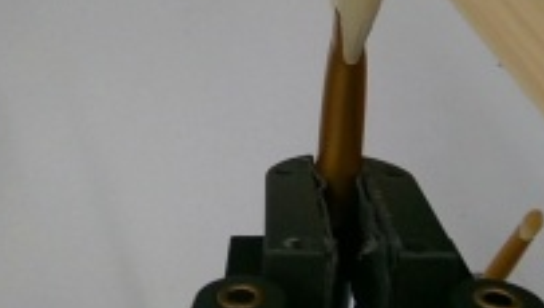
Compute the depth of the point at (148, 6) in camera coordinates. The camera is separated from the point at (148, 6) by 15.4 inches.
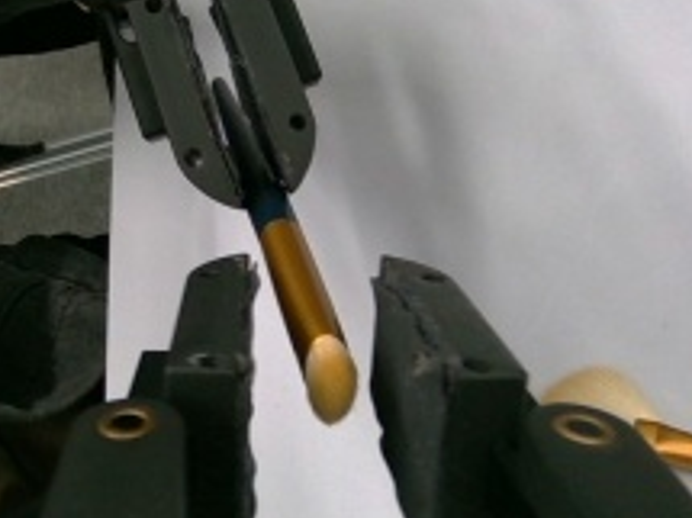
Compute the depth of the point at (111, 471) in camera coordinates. The camera is separated from the point at (111, 471) by 2.5 inches.
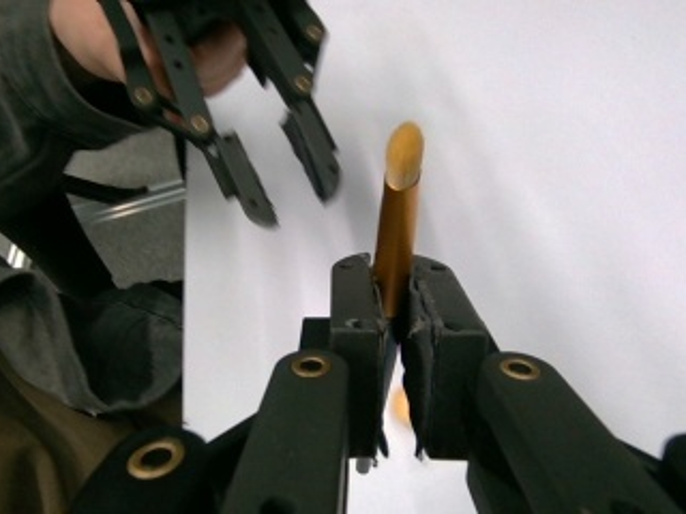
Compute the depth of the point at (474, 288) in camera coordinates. The camera is separated from the point at (474, 288) by 10.0 inches.
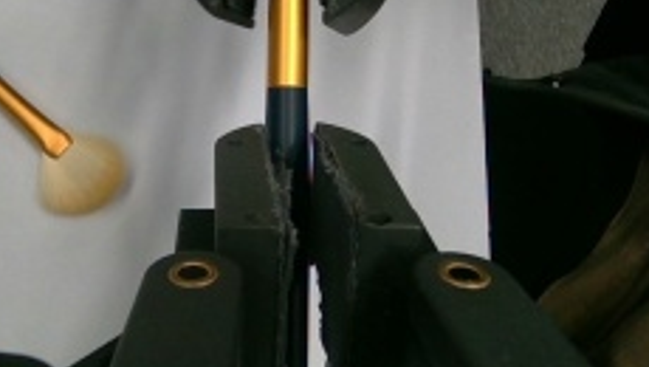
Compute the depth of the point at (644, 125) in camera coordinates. The camera is separated from the point at (644, 125) by 13.7 inches.
